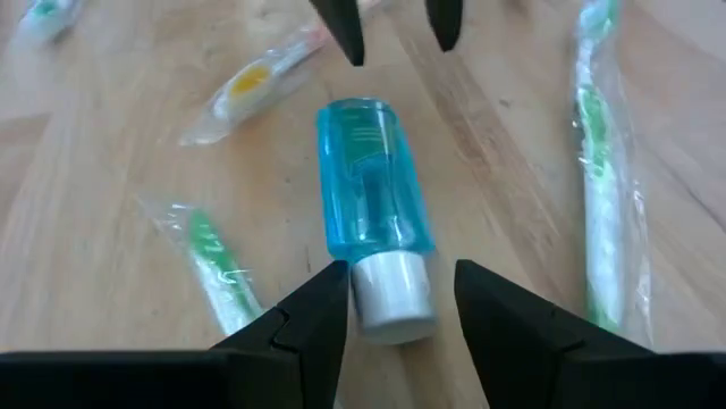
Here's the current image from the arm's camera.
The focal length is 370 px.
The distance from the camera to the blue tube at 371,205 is 115 mm.
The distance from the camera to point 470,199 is 135 mm.
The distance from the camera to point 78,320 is 118 mm.
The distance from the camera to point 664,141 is 146 mm.
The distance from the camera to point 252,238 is 132 mm.
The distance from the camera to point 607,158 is 133 mm.
